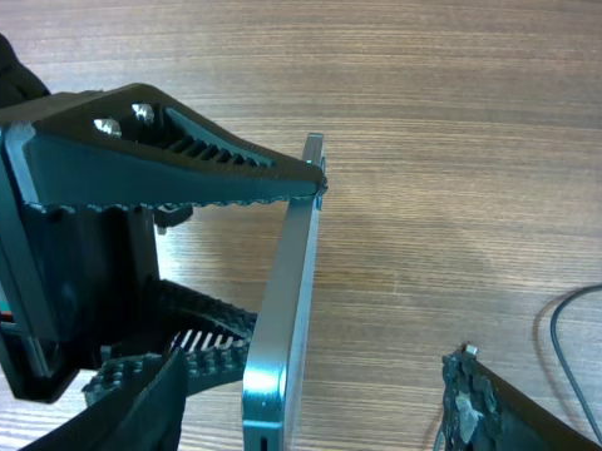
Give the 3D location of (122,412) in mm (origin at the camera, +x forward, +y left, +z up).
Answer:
(67, 29, -30)

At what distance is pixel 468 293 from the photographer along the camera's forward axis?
33.8cm

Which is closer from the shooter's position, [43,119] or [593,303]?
[43,119]

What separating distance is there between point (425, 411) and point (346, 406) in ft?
0.209

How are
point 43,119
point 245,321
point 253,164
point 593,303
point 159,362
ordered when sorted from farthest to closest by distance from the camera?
1. point 593,303
2. point 245,321
3. point 253,164
4. point 43,119
5. point 159,362

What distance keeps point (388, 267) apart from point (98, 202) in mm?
271

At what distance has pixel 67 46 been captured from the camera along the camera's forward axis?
41.5 cm

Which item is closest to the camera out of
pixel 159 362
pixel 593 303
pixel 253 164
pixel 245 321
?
pixel 159 362

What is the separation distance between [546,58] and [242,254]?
33.9cm

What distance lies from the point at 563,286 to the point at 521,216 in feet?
0.224

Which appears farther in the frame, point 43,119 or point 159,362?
point 43,119

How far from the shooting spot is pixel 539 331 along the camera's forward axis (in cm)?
32.8

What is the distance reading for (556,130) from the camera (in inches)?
14.11

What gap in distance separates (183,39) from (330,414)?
0.374 metres

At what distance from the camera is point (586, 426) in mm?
312

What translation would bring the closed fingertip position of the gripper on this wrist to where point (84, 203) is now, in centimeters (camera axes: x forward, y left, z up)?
(1.8, 6.3, 4.1)

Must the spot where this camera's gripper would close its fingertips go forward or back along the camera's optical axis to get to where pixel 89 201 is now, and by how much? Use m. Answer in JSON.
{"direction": "forward", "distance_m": 0.018}

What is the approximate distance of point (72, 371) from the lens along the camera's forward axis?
15.8 centimetres

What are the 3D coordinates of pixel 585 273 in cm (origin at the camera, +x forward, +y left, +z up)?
(33.3, -24.2, -4.1)

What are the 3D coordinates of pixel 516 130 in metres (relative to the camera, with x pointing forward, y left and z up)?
(0.362, -0.197, 0.087)

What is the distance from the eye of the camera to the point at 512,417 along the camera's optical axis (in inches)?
2.53

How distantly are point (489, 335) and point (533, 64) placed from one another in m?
0.255

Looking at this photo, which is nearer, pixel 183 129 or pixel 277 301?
pixel 277 301

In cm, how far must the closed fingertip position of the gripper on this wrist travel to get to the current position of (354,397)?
26.1

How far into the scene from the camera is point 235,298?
0.352m

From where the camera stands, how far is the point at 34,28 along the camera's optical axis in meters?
0.422

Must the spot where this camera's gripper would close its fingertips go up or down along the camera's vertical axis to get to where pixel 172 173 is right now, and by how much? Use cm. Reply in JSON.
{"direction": "up", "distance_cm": 4.9}
